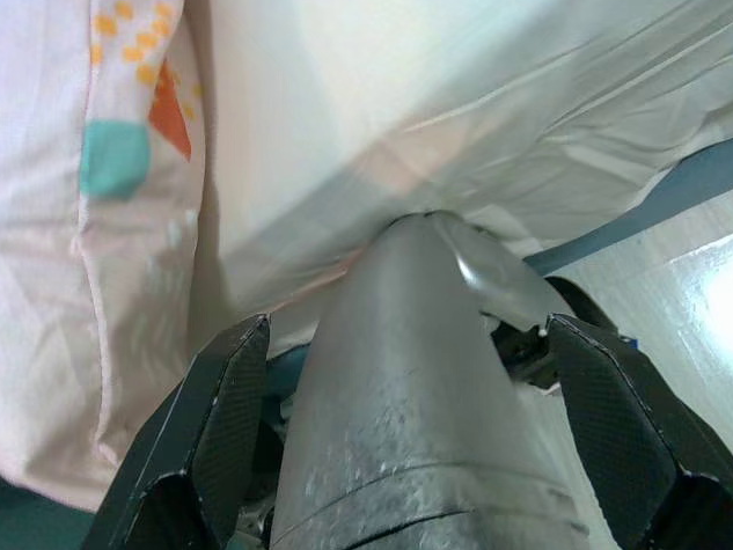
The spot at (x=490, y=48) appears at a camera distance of 7 inches.
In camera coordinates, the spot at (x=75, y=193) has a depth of 7 inches.
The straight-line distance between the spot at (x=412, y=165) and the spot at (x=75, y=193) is 6 inches.
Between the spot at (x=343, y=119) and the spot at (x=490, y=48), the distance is 3 inches.
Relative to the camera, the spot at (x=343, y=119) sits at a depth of 9 inches.
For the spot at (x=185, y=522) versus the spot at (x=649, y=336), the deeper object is the spot at (x=649, y=336).
